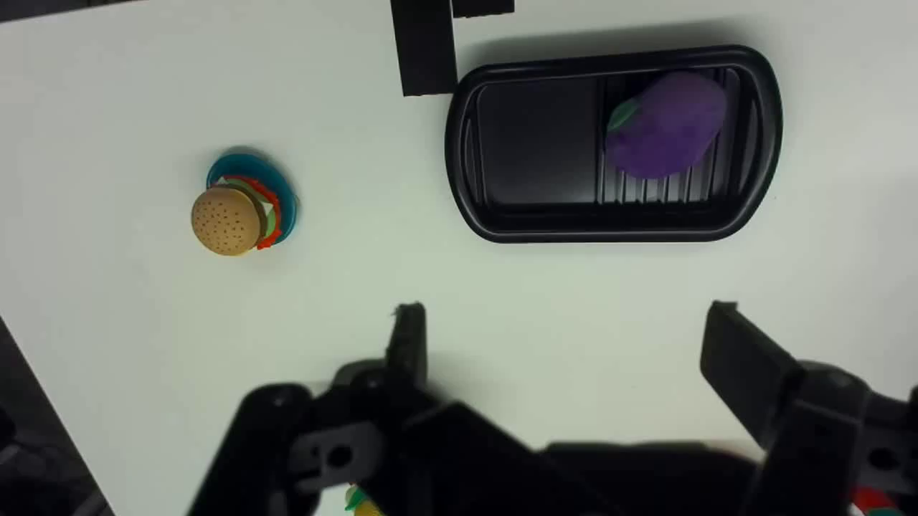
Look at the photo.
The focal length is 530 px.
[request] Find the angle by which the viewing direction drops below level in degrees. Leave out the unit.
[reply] 61
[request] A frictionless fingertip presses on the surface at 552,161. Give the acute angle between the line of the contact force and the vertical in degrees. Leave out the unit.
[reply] 1
